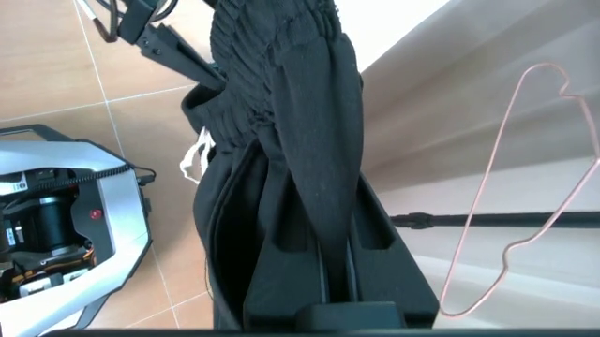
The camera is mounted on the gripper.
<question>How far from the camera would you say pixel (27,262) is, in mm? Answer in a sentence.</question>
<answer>The distance from the camera to pixel (27,262) is 817 mm.</answer>
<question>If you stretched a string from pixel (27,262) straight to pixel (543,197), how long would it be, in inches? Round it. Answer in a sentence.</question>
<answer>The vector from pixel (27,262) to pixel (543,197) has a length of 50 in.</answer>
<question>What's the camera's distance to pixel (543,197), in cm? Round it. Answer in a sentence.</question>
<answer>Relative to the camera, pixel (543,197) sits at a depth of 61 cm.</answer>
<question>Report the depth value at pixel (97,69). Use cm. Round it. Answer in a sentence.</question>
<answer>Pixel (97,69) appears at a camera distance of 115 cm.</answer>
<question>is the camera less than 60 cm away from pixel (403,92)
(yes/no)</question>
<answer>No</answer>
